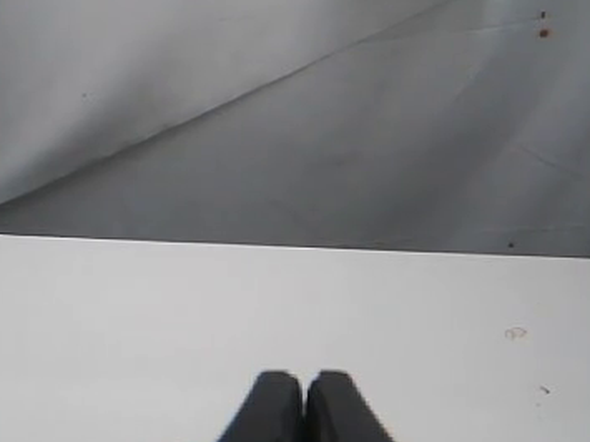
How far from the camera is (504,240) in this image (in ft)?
3.390

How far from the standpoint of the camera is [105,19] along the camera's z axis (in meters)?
0.955

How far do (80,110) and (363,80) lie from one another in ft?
1.133

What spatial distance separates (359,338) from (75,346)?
20.2 cm

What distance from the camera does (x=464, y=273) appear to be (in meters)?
0.678

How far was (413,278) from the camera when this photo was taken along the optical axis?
67.0cm

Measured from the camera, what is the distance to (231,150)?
1018 mm

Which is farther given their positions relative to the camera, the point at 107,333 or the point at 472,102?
the point at 472,102

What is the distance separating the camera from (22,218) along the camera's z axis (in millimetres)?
1081

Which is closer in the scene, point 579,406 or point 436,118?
point 579,406

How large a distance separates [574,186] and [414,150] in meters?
0.197

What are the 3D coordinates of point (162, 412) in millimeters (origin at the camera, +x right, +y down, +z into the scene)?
(-82, 119, 504)

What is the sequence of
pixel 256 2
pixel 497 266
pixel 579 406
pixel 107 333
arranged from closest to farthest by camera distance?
pixel 579 406 < pixel 107 333 < pixel 497 266 < pixel 256 2

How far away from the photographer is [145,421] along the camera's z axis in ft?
1.625

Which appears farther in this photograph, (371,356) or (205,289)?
(205,289)

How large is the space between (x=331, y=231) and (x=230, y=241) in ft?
0.439

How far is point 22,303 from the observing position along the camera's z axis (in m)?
0.644

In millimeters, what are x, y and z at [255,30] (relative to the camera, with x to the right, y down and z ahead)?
(-46, -219, 952)

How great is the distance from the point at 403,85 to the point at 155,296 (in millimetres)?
452

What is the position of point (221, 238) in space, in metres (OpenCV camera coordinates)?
(-0.096, 0.023, 1.070)

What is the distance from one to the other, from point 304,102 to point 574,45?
0.310 meters

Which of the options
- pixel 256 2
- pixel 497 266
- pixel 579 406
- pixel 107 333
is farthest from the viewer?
pixel 256 2

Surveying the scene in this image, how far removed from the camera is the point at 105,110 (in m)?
1.004
